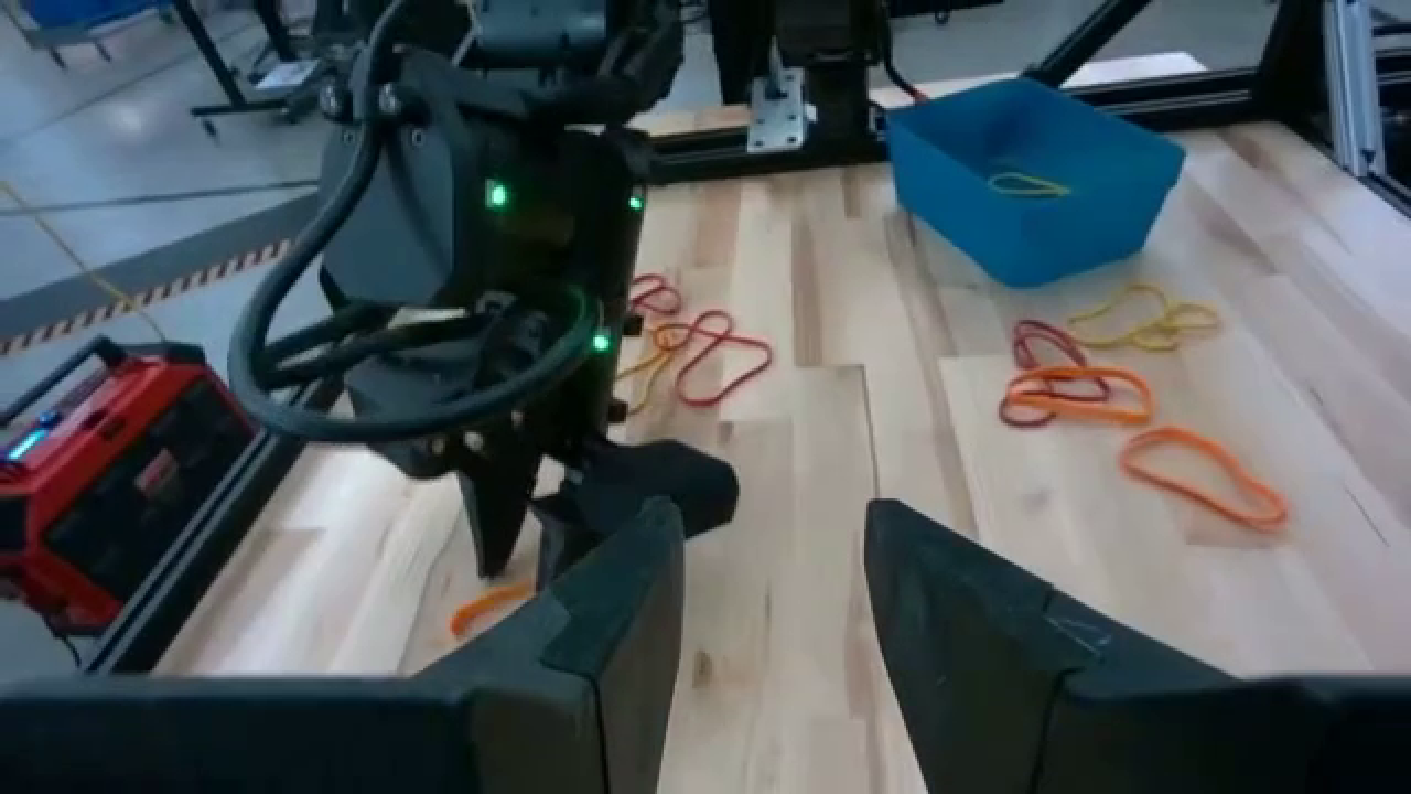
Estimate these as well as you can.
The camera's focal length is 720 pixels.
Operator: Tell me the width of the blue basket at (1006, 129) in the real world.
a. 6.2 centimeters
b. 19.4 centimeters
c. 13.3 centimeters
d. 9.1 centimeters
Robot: b
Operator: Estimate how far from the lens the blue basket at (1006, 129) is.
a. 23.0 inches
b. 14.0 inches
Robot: a
